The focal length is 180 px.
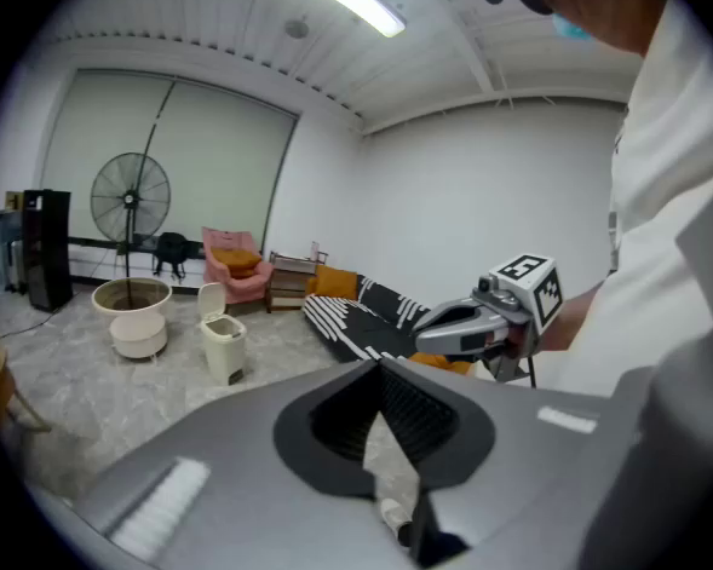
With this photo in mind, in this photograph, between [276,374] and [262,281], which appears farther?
[262,281]

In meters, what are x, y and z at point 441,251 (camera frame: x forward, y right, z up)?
(1.533, 0.775, 0.307)

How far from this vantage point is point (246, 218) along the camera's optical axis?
213.7 cm

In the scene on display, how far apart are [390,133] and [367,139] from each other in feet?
1.657

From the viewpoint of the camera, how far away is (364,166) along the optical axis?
2.353 m

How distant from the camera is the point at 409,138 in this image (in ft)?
5.740

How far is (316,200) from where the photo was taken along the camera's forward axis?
7.636 feet

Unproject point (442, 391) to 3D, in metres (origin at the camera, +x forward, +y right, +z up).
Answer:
(0.065, 0.035, -0.045)

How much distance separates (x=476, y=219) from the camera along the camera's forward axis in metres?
1.277

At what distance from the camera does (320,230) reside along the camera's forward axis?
2.500 metres

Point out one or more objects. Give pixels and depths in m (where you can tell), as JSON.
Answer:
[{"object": "pink armchair", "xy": [249, 288], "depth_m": 1.729}, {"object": "pedestal fan", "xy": [128, 201]}]

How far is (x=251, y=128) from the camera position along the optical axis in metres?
1.710

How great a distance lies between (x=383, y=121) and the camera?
1.894 m

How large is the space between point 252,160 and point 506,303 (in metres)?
2.827

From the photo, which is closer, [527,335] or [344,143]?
[527,335]

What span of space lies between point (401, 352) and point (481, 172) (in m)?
1.666

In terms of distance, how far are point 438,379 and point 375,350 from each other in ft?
4.126
